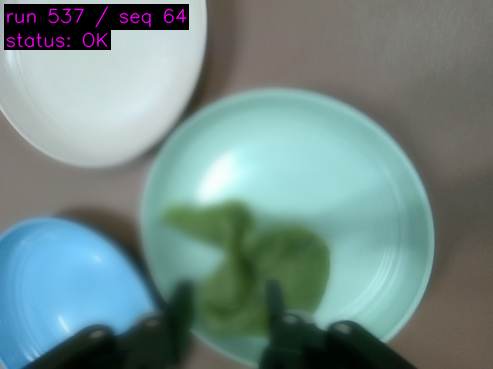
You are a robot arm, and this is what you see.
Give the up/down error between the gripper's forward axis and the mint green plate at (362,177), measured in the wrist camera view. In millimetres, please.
Relative to where the jaws point in the wrist view, the mint green plate at (362,177) is 61 mm up.
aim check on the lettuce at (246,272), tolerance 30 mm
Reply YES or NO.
YES
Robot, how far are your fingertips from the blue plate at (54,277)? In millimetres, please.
The gap between the jaw tips and the blue plate at (54,277) is about 221 mm.
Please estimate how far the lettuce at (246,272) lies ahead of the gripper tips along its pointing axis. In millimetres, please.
The axial distance from the jaws to the lettuce at (246,272) is 43 mm.
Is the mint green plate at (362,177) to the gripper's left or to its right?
The mint green plate at (362,177) lies to the gripper's right.
